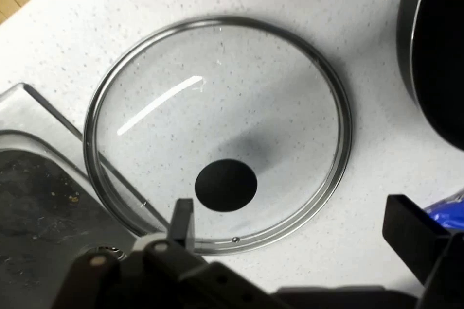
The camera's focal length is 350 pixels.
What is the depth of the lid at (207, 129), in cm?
37.0
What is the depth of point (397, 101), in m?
0.369
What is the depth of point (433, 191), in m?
0.440
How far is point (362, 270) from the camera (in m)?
0.510
